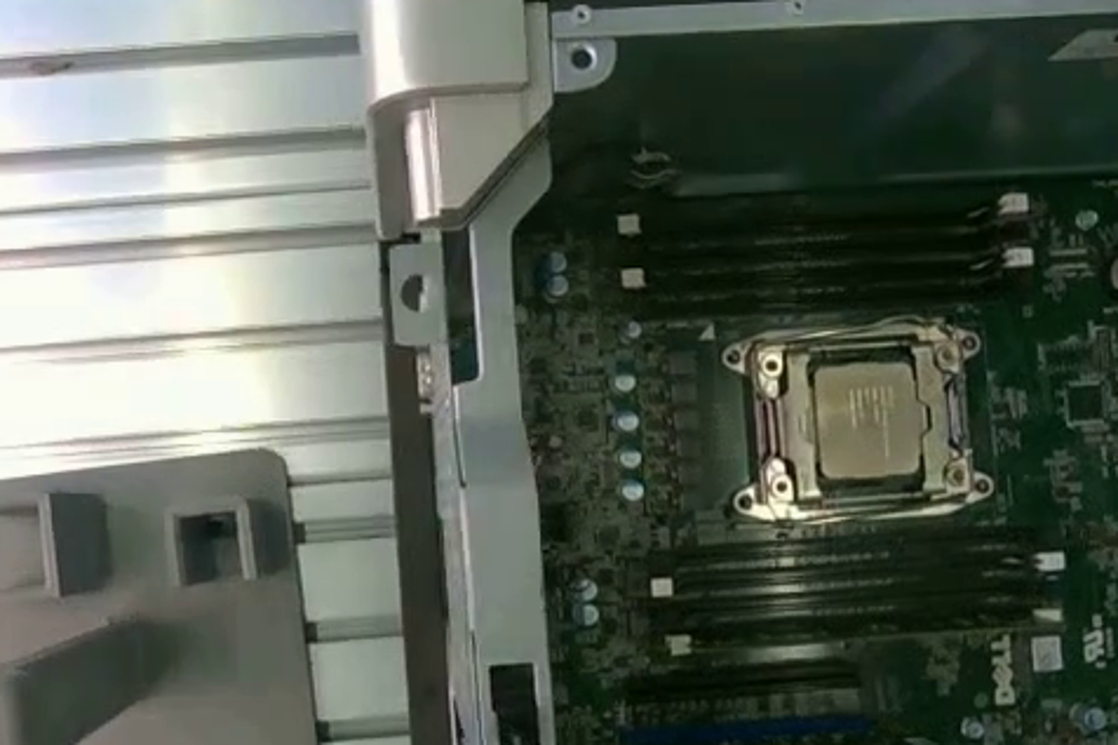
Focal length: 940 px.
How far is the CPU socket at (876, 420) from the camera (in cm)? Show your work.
Physical size ≈ 8.5 cm
Edges: (751, 430), (967, 413)
Size in the image = √((967 - 751)² + (430 - 413)²) = 217 px
Distance from the camera = focal length · physical size / size in the image = 940 · 8.5 / 217 = 36.8 cm
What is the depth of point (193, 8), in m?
0.377
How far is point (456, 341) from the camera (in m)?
0.222
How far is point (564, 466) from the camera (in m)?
0.356
